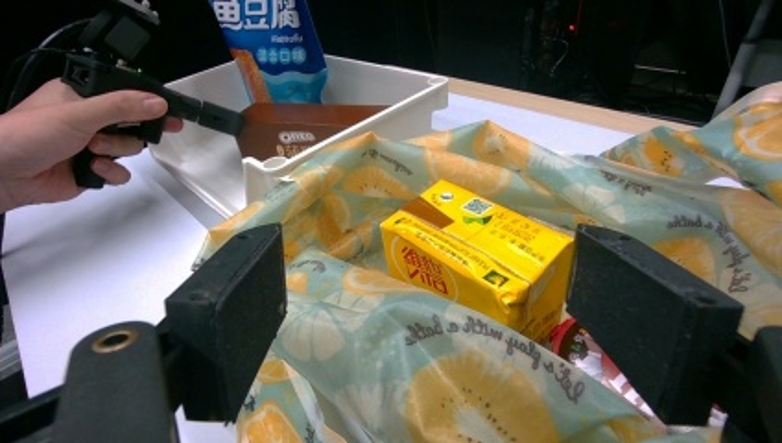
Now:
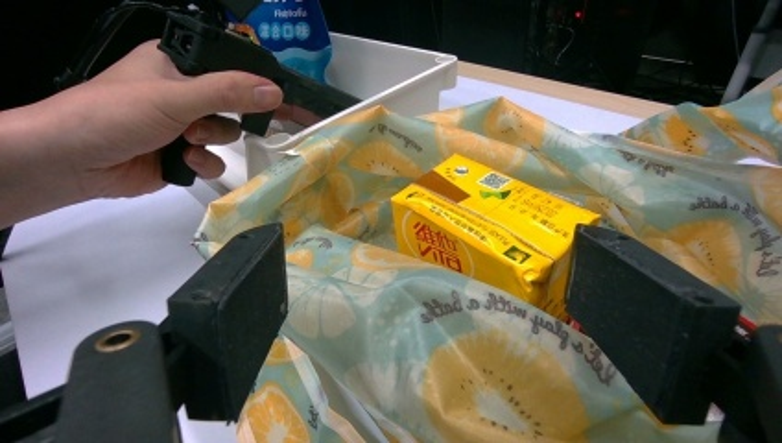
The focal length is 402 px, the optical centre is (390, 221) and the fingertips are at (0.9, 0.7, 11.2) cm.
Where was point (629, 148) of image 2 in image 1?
[610, 168]
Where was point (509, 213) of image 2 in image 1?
[490, 238]
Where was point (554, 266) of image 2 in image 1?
[531, 288]
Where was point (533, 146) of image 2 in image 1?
[519, 167]
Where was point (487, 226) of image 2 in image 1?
[469, 251]
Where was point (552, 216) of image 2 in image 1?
[529, 241]
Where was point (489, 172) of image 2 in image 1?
[473, 198]
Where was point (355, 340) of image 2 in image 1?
[343, 363]
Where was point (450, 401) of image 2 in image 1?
[431, 419]
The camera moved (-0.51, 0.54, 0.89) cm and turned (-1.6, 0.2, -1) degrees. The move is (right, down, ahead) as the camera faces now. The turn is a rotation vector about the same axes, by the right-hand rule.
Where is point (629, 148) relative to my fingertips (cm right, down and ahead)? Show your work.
Same point in image 1: (610, 168)
Lens distortion: small
With the camera's turn undone = (610, 168) rotated by (1.6, -0.2, 1) degrees = (610, 160)
Disparity in x = 610 − 629 = -19 px
Pixels from centre = 610 − 390 = 220 px
Depth = (focal length × move right − pixels from centre × move ahead) / disparity = (402 × (-0.51) − 220 × 0.89) / (-19) = (-205.02 − 195.8) / (-19) = -400.82 / (-19) = 21.1 cm
Right of the camera ≈ 12.7 cm
Down from the camera ≈ -3.8 cm
From the fingertips = (right, down, depth) − fingertips = (12.7, -3.8, 21.1) − (0.9, 0.7, 11.2) = (11.8, -4.5, 9.9) cm
Between the fingers? no
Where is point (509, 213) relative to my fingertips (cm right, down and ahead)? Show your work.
Same point in image 1: (490, 238)
Lens distortion: small
With the camera's turn undone = (490, 238) rotated by (1.6, -0.2, 1) degrees = (488, 228)
Disparity in x = 488 − 509 = -21 px
Pixels from centre = 488 − 390 = 98 px
Depth = (focal length × move right − pixels from centre × move ahead) / disparity = (402 × (-0.51) − 98 × 0.89) / (-21) = (-205.02 − 87.22) / (-21) = -292.24 / (-21) = 13.9 cm
Right of the camera = (x − centre x) × depth / focal length = (509 − 390) × 13.9 / 402 = 4.1 cm
Down from the camera = (y − centre y) × depth / focal length = (213 − 221) × 13.9 / 402 = -0.3 cm
From the fingertips = (right, down, depth) − fingertips = (4.1, -0.3, 13.9) − (0.9, 0.7, 11.2) = (3.2, -1.0, 2.7) cm
Between the fingers? no
